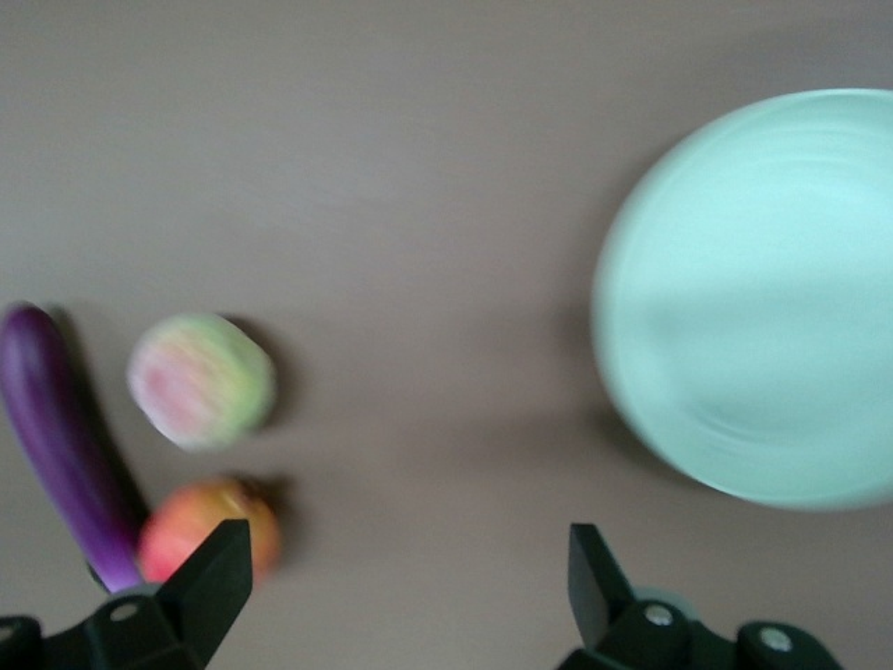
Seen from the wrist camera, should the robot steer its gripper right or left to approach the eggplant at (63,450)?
Left.
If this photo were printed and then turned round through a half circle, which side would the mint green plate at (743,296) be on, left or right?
Left.
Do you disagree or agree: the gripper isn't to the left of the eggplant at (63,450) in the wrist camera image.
Agree.
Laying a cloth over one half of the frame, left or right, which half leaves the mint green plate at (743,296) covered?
Right.
